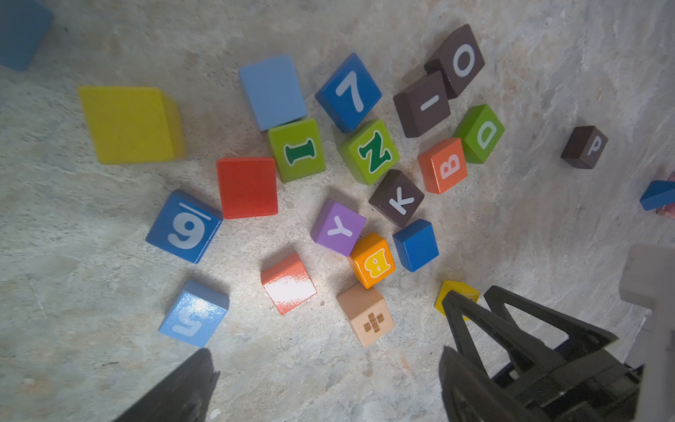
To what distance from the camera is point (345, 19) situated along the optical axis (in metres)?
0.141

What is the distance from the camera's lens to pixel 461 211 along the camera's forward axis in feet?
0.692

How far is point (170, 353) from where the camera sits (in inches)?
6.34

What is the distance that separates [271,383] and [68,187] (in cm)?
18.2

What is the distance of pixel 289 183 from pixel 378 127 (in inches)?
2.57

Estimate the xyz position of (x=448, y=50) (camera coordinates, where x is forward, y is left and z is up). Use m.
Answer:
(0.152, -0.078, 0.103)

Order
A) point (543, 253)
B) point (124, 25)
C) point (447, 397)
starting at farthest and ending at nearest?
1. point (543, 253)
2. point (124, 25)
3. point (447, 397)

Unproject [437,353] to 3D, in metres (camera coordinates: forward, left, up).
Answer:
(0.254, -0.118, -0.133)

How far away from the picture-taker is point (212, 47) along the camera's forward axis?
0.411 ft

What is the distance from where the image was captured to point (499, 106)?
0.194 meters

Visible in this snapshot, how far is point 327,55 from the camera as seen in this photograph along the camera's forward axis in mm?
144

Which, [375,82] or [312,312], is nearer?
[375,82]

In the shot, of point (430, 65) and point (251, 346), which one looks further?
point (251, 346)

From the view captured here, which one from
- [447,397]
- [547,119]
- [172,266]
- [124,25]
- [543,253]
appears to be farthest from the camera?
[543,253]

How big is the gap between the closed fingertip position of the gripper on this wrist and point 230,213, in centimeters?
7.9

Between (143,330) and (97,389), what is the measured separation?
0.047 m

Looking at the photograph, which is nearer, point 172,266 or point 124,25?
point 124,25

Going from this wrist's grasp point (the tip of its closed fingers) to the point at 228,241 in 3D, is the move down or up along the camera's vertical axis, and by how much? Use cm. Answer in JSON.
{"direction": "up", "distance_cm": 3.9}

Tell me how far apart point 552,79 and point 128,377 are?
392mm

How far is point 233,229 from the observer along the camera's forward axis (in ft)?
0.501

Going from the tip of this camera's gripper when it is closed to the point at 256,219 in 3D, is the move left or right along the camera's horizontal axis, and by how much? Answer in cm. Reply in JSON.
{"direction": "left", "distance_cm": 4.7}

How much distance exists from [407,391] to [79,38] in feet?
1.162

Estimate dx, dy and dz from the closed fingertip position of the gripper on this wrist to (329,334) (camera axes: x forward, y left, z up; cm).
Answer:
(10.5, -0.2, -3.9)

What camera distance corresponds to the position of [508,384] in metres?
0.156

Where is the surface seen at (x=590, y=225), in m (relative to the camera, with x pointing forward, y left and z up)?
(0.282, -0.316, -0.004)

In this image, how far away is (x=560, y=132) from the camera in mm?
224

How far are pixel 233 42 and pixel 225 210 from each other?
8.5 cm
